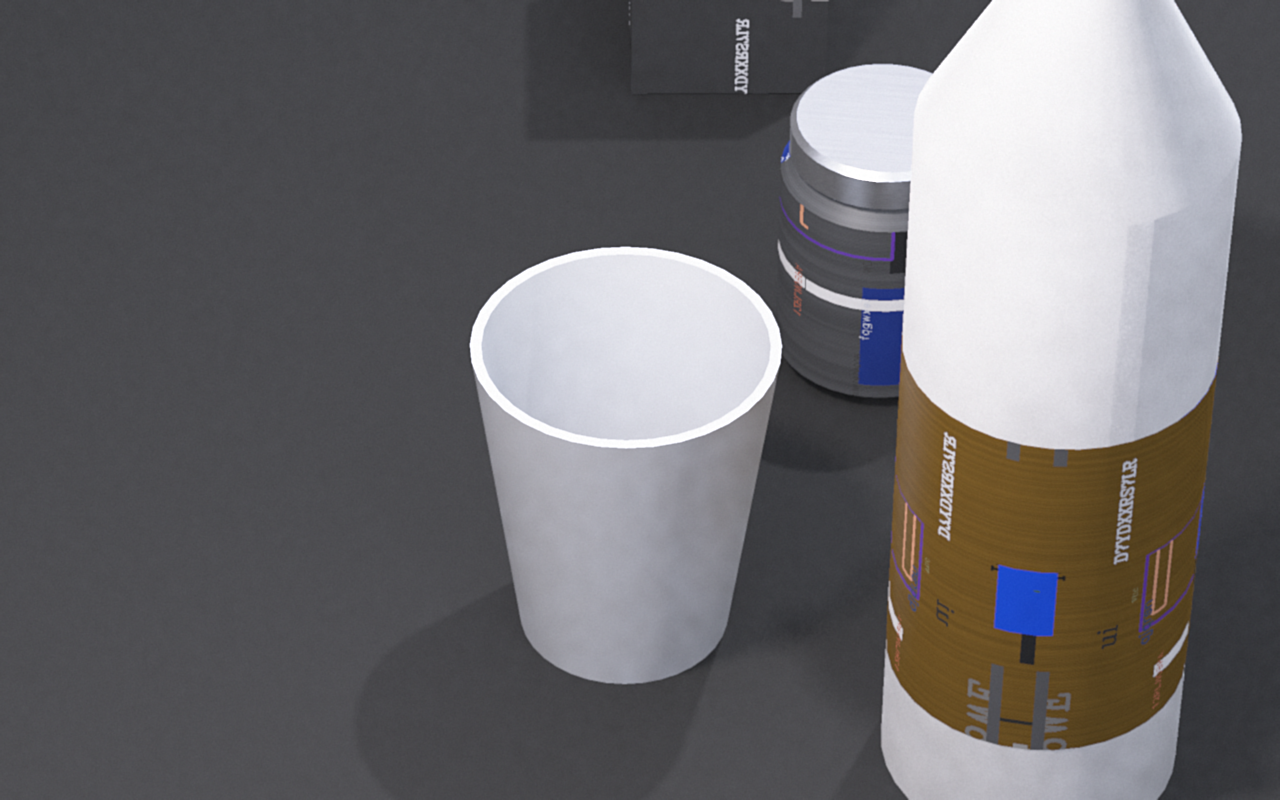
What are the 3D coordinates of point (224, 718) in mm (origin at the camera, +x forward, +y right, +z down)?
(1507, -125, 96)

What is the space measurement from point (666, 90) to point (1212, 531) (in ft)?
0.924

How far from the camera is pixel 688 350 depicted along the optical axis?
1.520 m

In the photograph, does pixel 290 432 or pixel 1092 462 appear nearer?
pixel 1092 462

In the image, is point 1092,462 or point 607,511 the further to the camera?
point 607,511

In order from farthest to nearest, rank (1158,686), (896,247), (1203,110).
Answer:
1. (896,247)
2. (1158,686)
3. (1203,110)

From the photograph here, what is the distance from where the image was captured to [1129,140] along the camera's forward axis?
1314 millimetres

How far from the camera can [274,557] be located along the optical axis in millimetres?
1562

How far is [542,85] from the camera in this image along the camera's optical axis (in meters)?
1.747

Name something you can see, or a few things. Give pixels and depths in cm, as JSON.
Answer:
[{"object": "cup", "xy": [617, 510], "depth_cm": 146.0}]

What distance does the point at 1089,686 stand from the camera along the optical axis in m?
1.428

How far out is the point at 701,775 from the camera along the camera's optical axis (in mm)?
1490

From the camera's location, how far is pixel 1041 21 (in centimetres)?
131.0

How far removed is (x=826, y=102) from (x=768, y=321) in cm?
12.6

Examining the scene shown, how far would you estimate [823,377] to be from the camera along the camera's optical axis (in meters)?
1.614

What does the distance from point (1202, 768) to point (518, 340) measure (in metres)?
0.241

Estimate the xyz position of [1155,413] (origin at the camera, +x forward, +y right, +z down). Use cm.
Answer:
(136.8, 14.1, 0.4)

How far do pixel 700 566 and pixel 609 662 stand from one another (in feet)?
0.151
